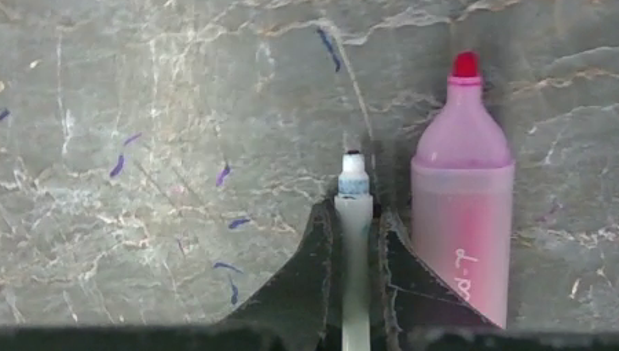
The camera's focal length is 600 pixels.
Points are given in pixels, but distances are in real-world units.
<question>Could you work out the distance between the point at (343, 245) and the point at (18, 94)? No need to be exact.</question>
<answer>About 95 mm apart.</answer>
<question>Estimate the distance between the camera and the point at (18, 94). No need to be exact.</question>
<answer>Looks like 156 mm.</answer>
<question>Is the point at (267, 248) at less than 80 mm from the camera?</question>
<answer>no</answer>
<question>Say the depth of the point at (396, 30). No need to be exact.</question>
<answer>Close to 136 mm.</answer>
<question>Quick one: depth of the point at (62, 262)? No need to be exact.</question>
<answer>The depth is 171 mm.</answer>
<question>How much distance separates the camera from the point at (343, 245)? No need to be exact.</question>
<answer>Around 117 mm.</answer>
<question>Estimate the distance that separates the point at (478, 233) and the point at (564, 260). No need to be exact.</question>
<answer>Just about 31 mm.</answer>
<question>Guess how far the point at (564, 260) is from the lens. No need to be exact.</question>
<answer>Maybe 148 mm.</answer>
